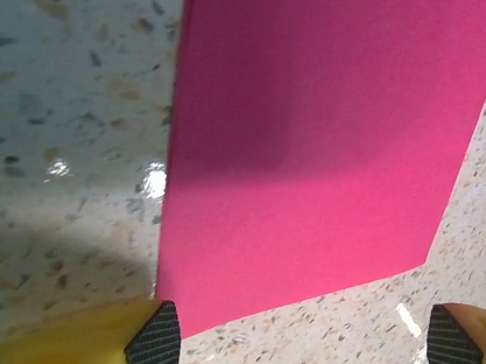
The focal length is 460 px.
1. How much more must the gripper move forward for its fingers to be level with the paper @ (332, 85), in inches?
approximately 1.1 in
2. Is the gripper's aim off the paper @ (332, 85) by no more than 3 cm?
no
